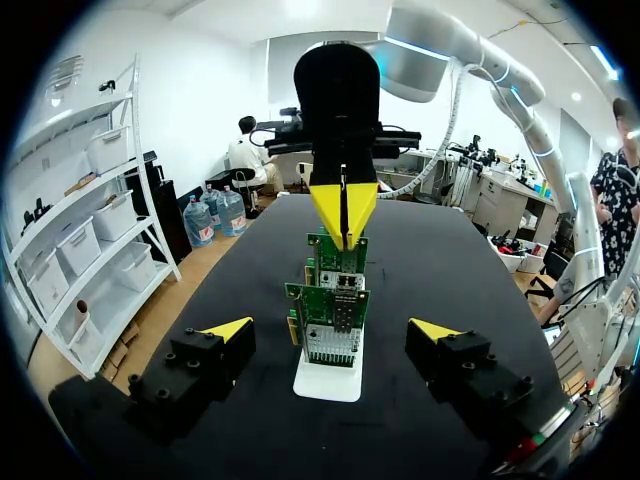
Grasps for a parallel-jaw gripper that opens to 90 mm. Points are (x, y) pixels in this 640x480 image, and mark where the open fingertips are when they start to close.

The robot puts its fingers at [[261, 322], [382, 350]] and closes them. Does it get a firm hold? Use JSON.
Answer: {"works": false, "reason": "misses"}

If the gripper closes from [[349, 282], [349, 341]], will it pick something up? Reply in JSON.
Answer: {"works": true}

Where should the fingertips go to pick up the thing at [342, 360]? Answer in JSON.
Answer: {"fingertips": [[271, 295], [382, 314]]}

